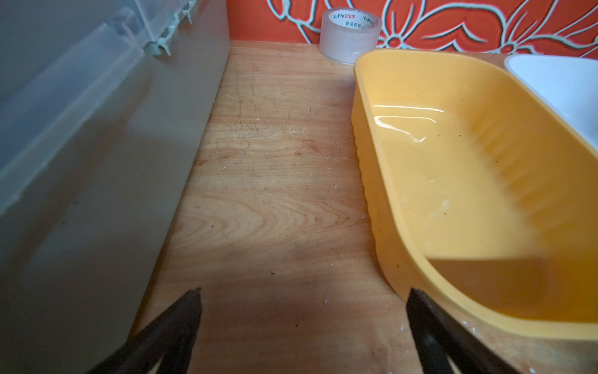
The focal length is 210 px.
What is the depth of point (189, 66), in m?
0.18
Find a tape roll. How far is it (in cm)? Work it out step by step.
Position in the image: (349, 35)
Opposite edges: (320, 31), (378, 40)
Size in pixels = sqrt((378 - 320)^2 + (40 - 31)^2) = 59 px
Actual size: about 9.2 cm
Depth = focal length * actual size / size in pixels = 210 * 9.2 / 59 = 32.7 cm
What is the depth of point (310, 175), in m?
0.21
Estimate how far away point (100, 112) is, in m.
0.09
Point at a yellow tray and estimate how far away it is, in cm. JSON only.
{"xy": [453, 169], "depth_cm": 21.8}
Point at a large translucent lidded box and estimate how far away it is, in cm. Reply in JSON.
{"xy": [81, 162], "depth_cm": 8.4}
